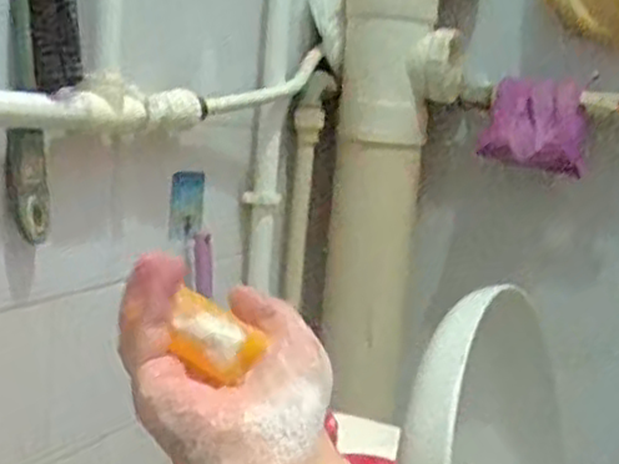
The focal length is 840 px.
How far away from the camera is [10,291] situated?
665 mm

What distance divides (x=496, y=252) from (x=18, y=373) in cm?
71.2

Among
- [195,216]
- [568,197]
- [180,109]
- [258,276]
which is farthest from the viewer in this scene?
[568,197]

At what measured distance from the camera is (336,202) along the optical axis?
43.00 inches

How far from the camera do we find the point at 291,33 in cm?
97.5

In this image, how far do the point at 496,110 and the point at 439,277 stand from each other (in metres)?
0.280

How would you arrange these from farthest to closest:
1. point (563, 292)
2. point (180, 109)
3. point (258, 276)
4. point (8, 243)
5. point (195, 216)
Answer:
point (563, 292) > point (258, 276) > point (195, 216) > point (180, 109) > point (8, 243)

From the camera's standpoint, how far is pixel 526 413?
2.210 ft

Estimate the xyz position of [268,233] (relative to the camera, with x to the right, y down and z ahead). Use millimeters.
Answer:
(-49, 2, 1004)

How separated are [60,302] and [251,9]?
0.419m

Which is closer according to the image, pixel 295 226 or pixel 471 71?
pixel 295 226

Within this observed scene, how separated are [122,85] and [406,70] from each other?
470mm

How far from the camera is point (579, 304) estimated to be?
125.3cm

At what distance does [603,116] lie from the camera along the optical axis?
105.3 centimetres

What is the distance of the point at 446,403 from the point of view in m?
0.439

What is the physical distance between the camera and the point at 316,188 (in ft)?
3.593

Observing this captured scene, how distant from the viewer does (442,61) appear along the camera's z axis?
103.5 cm

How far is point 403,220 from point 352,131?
5.18 inches

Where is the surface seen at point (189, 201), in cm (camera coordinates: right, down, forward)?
(-12.6, -3.2, 87.9)

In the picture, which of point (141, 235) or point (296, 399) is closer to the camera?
point (296, 399)

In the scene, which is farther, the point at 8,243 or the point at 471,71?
the point at 471,71

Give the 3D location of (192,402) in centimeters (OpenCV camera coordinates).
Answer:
(-4.7, 6.9, 33.9)
